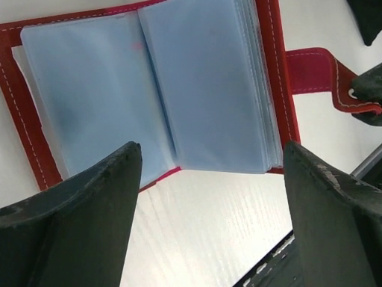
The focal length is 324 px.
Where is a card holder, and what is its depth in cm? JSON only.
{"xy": [143, 88], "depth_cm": 18.1}
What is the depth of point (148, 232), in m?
0.198
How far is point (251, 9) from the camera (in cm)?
14.9
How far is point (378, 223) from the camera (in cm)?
6.2
